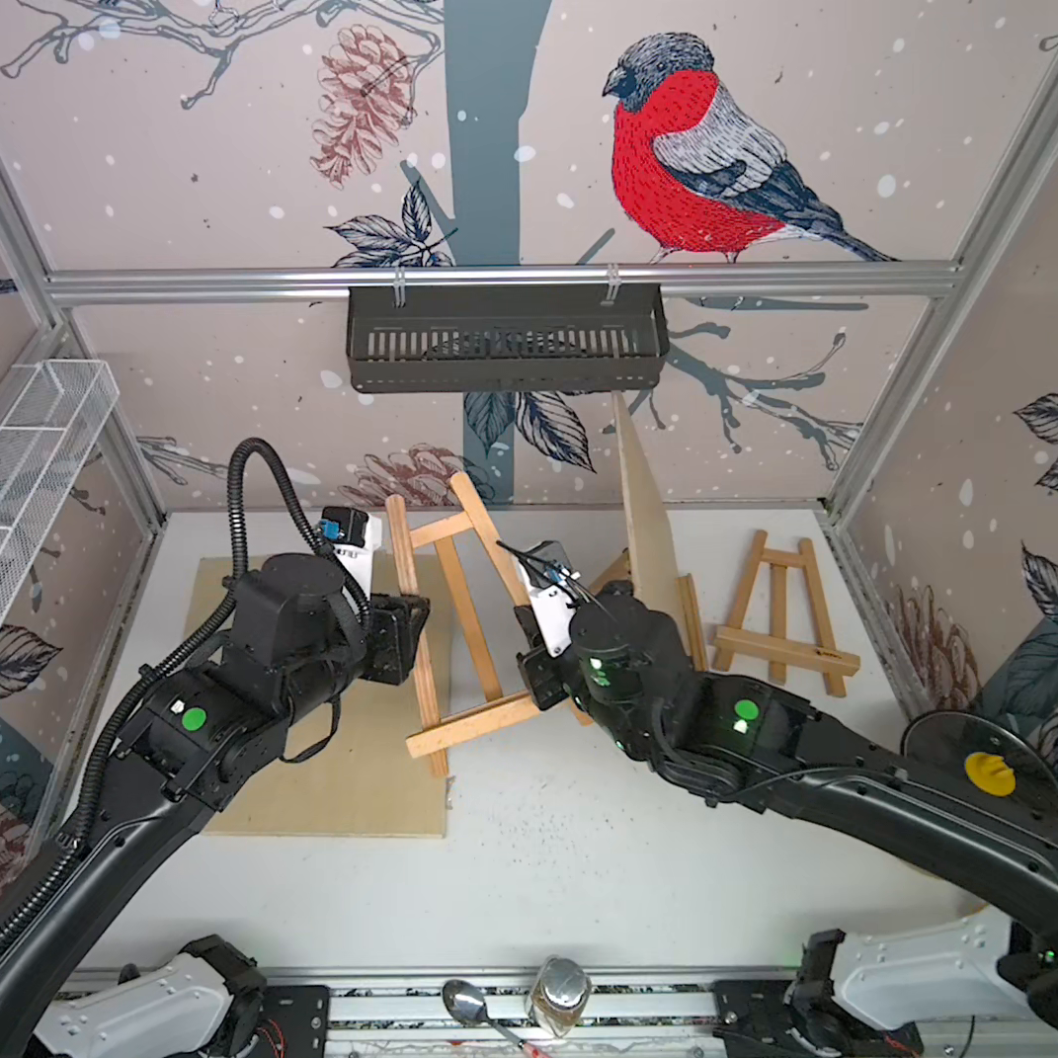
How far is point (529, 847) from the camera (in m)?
0.869
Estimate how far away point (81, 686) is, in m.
1.069
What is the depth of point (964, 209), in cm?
88.9
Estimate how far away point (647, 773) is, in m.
0.924
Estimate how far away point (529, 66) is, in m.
0.792
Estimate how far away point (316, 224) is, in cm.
91.2
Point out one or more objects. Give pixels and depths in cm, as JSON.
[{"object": "horizontal aluminium rail", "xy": [612, 286], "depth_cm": 91.6}, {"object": "black hanging basket", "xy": [412, 339], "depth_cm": 107.8}, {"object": "small metal cup", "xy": [560, 994], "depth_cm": 67.0}, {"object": "metal spoon red handle", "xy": [464, 1004], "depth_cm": 75.2}]
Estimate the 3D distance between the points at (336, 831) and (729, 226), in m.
0.903
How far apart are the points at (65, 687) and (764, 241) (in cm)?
112.6
